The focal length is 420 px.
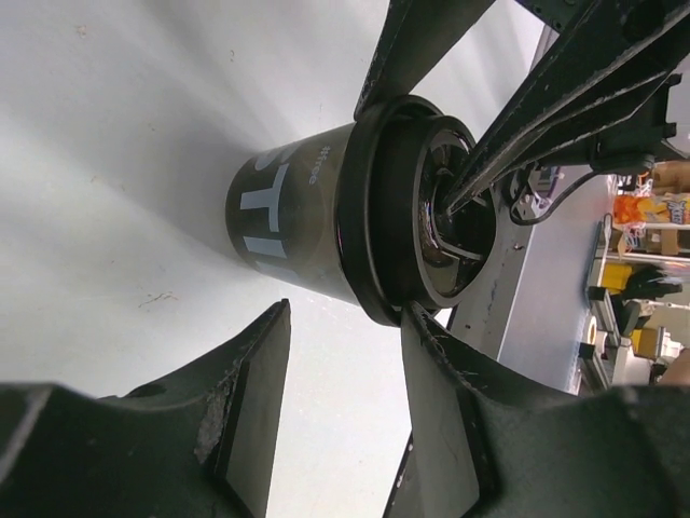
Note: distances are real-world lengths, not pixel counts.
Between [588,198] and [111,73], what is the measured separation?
31.43 inches

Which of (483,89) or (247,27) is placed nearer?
(247,27)

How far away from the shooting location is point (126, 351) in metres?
0.18

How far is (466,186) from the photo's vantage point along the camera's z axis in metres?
0.15

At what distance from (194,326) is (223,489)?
136 mm

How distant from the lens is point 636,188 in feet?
3.33

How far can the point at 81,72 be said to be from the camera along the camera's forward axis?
0.511 ft

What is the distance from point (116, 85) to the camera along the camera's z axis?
6.51 inches

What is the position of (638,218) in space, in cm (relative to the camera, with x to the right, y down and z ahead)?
(68.2, -10.3, 98.0)

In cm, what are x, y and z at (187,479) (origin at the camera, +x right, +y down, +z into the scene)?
(-2.3, 3.2, 6.1)

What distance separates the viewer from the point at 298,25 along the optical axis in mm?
232

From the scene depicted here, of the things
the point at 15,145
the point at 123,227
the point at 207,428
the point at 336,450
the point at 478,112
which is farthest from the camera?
the point at 478,112

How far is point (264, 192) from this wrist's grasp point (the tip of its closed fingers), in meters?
0.06

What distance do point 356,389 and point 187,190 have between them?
17.8 cm

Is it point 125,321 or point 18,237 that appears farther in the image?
point 125,321

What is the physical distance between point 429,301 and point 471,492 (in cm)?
8.3

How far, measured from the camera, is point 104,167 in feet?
0.54

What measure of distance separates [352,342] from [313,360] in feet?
0.12

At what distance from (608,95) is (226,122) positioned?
15.9 cm

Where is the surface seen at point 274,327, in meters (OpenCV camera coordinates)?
(-0.021, 0.018, 0.117)

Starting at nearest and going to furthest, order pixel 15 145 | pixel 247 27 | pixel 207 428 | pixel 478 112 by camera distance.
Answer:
pixel 207 428, pixel 15 145, pixel 247 27, pixel 478 112

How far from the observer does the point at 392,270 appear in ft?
0.46

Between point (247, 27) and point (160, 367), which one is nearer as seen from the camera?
point (160, 367)

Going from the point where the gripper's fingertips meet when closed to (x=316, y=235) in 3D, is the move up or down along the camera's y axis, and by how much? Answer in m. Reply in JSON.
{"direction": "up", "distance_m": 0.027}

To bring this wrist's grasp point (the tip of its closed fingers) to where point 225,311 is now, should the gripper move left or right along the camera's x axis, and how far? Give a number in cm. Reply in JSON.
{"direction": "left", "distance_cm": 6.0}

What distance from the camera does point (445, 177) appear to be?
15.1cm

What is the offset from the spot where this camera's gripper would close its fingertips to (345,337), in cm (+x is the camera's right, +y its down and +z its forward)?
(0.0, 3.2, 13.3)
